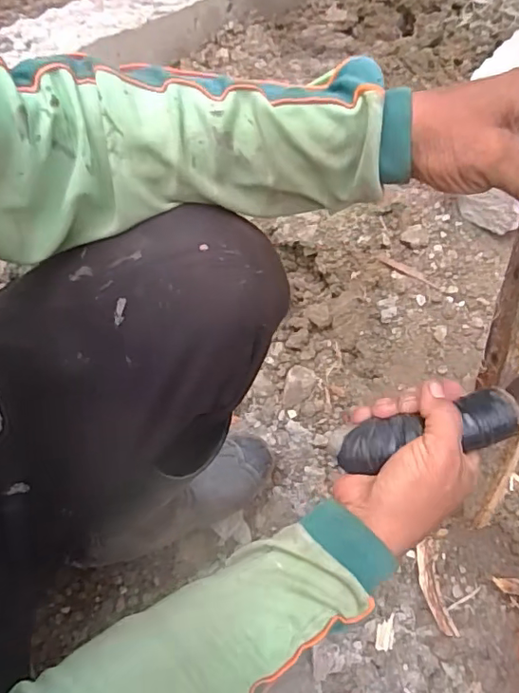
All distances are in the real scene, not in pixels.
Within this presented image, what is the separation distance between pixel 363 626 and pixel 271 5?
1.13 meters

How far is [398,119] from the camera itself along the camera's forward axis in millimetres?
327

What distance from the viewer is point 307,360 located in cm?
79.1

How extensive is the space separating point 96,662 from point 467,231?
695 millimetres

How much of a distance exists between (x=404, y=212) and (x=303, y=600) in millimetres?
621

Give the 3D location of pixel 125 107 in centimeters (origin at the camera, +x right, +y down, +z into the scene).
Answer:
(-7.2, -13.4, 32.8)

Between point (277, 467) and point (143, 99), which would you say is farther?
point (277, 467)

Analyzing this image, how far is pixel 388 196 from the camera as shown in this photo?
79.6cm

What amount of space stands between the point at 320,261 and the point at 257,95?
497 millimetres

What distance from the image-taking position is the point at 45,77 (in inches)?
12.75

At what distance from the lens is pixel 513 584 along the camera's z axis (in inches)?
23.84

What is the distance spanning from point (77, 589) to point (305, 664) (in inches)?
11.41

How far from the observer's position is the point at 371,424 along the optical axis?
1.221ft

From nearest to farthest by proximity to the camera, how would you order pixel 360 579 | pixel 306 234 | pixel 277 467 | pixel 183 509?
pixel 360 579 → pixel 183 509 → pixel 277 467 → pixel 306 234

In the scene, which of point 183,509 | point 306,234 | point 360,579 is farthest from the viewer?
point 306,234

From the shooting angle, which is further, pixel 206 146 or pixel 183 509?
pixel 183 509

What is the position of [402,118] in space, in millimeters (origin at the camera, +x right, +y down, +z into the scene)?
(90, -135, 326)

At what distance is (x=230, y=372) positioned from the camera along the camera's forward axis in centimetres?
37.8

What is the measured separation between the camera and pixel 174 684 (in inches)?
11.50

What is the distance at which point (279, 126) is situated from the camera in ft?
1.09

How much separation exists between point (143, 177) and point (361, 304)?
49.0cm

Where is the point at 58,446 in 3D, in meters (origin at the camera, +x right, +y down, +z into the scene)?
(-0.138, 0.074, 0.392)
